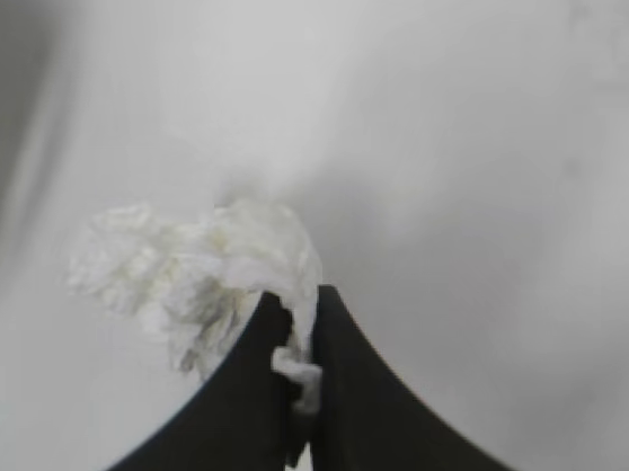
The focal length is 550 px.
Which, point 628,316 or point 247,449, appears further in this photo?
point 628,316

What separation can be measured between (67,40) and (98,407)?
130mm

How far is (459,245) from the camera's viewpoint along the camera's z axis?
0.171 metres

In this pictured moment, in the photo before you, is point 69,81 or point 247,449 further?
point 69,81

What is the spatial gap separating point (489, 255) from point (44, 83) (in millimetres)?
145

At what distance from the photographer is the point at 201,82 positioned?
0.161m

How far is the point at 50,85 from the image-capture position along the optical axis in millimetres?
166

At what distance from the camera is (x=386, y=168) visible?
164 mm

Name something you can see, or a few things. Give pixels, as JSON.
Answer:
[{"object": "wad", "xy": [197, 268]}]

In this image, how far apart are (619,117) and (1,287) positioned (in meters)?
0.203

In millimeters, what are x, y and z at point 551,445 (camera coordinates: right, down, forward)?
(80, 71, 192)

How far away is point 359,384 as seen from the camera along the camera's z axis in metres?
0.082

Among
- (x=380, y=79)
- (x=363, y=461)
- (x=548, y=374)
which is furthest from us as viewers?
(x=548, y=374)

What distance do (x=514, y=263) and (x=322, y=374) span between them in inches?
4.06

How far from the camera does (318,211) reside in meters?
0.171

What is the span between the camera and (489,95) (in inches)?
6.05

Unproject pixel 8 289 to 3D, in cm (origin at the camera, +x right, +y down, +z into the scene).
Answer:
(-10.7, 1.9, 19.4)

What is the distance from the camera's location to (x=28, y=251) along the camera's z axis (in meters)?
0.188
